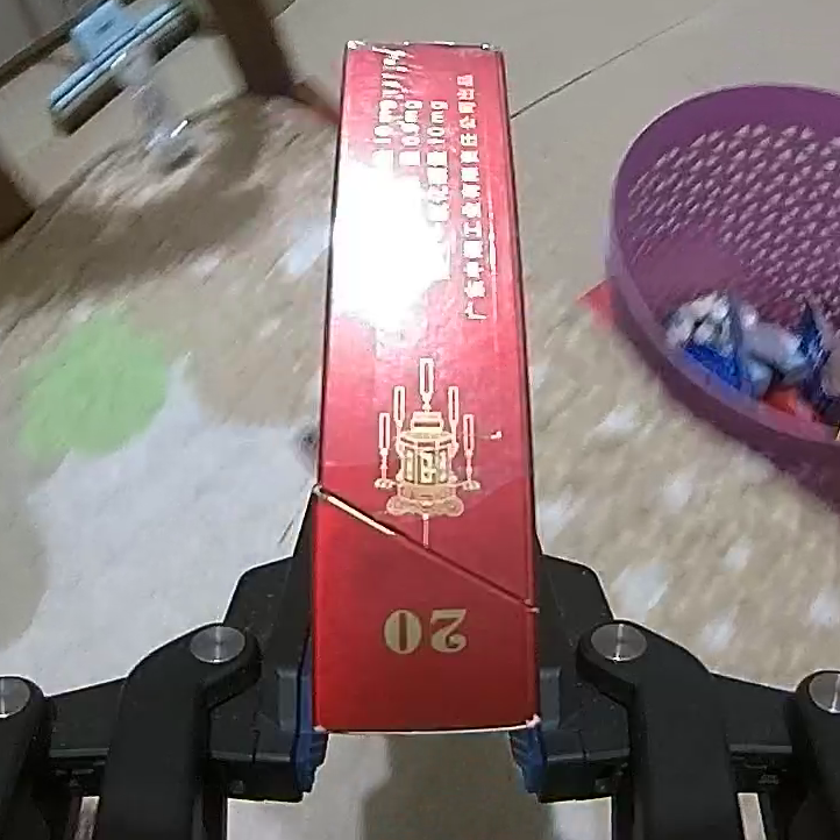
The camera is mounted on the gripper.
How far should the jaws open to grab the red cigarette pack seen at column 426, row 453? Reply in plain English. The estimated width of the red cigarette pack seen at column 426, row 453 is 2.2 cm.
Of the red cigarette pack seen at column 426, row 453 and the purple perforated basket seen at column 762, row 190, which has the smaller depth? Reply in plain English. Of the red cigarette pack seen at column 426, row 453 and the purple perforated basket seen at column 762, row 190, the camera is closer to the red cigarette pack.
